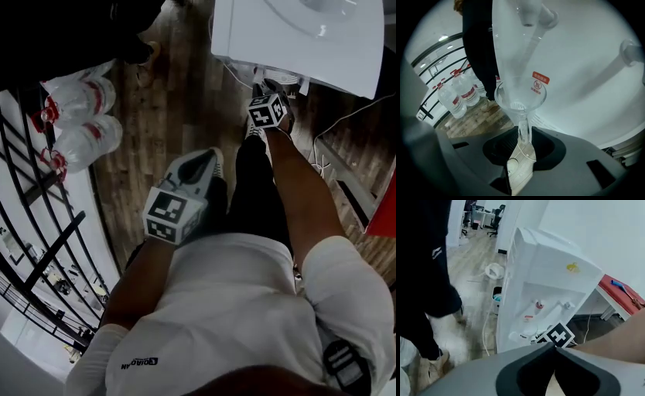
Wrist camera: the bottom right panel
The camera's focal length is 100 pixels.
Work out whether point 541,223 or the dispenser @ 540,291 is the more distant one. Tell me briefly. My answer is point 541,223.
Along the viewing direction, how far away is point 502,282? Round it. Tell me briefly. Looks like 1.58m.
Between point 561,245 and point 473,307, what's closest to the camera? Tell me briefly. The closer one is point 561,245.
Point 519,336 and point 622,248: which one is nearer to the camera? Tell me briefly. Point 519,336 is the nearer one.
